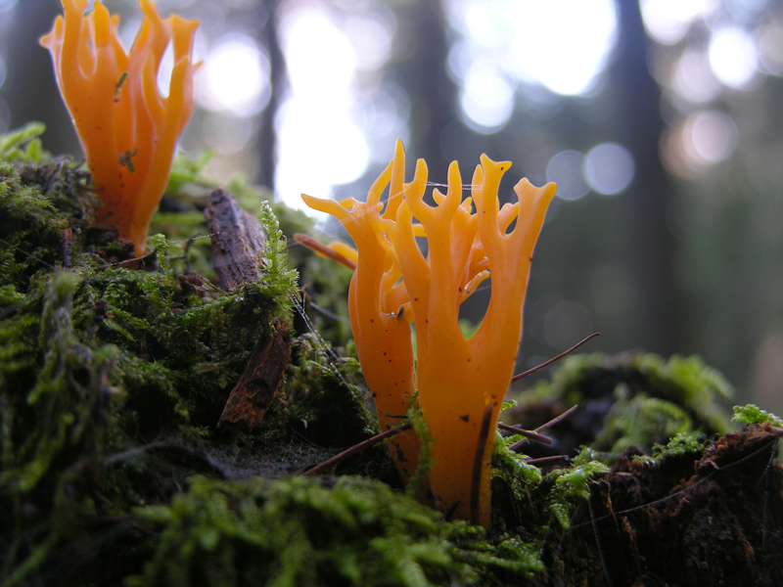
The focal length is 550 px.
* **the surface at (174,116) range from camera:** 11.5 cm
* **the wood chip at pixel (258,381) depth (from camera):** 8.5 cm
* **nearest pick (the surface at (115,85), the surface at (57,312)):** The surface at (57,312)
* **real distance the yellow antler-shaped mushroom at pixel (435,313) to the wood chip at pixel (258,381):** 3.0 cm
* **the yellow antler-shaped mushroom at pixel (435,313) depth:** 7.9 cm
